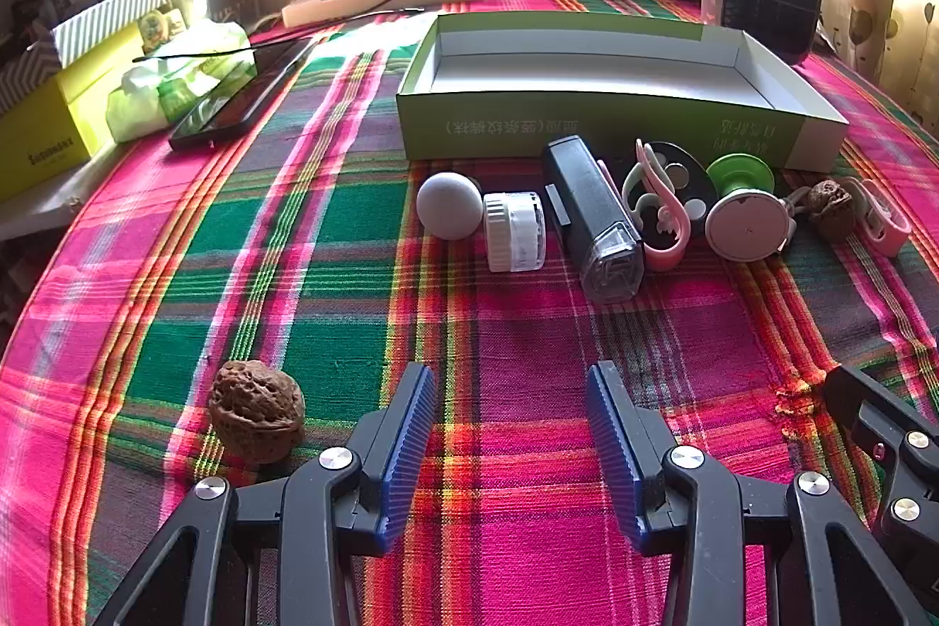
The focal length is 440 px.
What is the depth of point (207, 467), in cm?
10.2
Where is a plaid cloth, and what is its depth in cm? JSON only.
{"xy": [510, 576], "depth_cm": 8.9}
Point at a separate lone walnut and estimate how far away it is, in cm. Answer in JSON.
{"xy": [255, 410], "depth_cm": 9.5}
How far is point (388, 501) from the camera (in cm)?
6.9
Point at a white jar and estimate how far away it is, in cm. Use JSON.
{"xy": [515, 231], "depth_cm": 14.0}
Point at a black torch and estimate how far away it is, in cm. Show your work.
Position in the image: (593, 219)
Edges: (559, 236), (621, 204)
Size in the image = √((621 - 559)² + (236 - 204)²) = 70 px
Real size ≈ 2.4 cm
Distance = focal length × real size / size in the image = 440 × 2.4 / 70 = 15.1 cm
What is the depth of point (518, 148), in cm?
20.0
